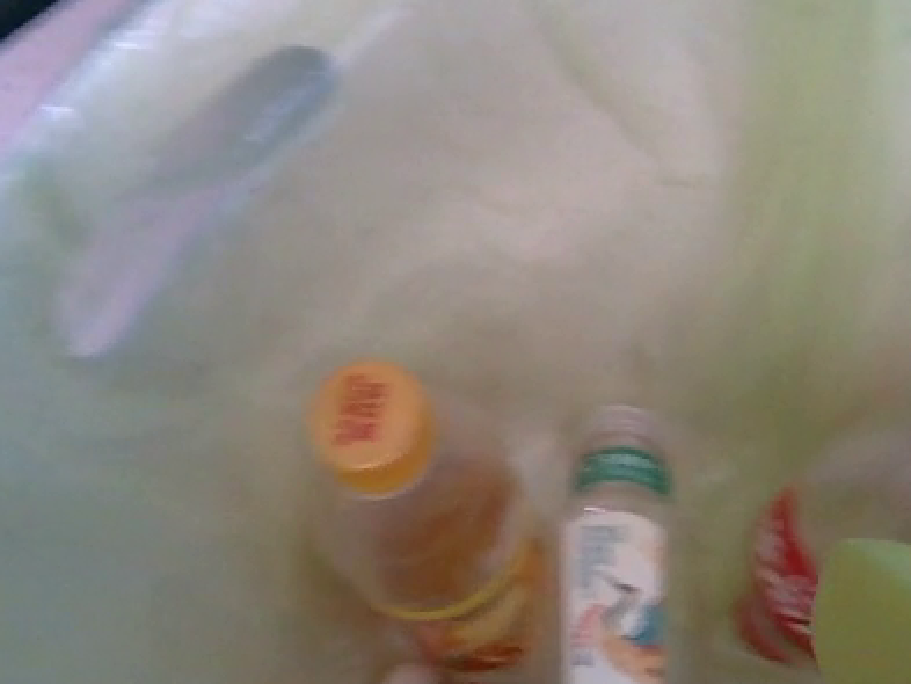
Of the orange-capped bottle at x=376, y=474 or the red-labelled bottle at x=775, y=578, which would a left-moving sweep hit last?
the orange-capped bottle
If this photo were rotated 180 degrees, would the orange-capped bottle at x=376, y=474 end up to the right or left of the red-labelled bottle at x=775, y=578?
right
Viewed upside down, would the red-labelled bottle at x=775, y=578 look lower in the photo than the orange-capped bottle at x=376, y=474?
no
